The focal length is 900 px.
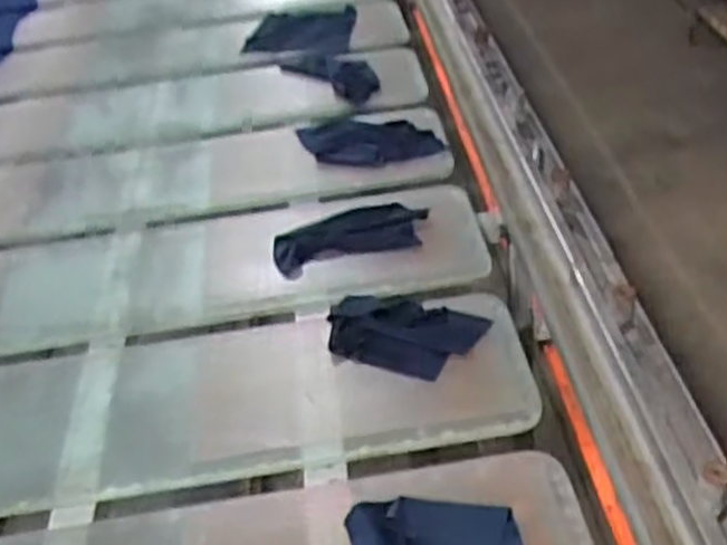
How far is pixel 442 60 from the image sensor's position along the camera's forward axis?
1.468 meters

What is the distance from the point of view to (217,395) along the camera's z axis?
0.878m

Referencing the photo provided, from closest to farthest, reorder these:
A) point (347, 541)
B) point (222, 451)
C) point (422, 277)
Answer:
point (347, 541), point (222, 451), point (422, 277)

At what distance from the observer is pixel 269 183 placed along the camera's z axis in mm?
1159

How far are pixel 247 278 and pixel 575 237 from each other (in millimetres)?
366

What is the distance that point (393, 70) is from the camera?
1.345 meters

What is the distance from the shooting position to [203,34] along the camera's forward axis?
1480 millimetres

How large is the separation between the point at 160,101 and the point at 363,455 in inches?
29.90

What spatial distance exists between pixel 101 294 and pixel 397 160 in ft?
1.323

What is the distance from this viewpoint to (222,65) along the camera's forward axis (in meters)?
1.441

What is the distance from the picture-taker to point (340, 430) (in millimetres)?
822

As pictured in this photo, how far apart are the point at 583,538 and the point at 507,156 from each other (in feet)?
1.895

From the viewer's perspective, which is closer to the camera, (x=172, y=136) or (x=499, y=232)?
(x=499, y=232)

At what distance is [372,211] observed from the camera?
1073 mm

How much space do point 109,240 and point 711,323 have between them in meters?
1.347

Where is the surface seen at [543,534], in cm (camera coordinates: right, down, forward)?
(14.2, 20.6, 70.6)

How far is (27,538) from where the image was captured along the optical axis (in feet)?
2.470

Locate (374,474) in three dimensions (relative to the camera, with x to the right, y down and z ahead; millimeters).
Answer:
(10, 176, 785)

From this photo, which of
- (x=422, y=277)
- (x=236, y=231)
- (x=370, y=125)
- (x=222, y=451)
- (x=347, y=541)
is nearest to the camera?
(x=347, y=541)

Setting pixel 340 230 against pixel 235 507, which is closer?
pixel 235 507

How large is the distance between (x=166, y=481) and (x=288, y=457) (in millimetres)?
108

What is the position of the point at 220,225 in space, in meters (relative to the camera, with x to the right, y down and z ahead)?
(-0.172, -0.057, 1.094)

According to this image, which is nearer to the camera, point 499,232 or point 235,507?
point 235,507
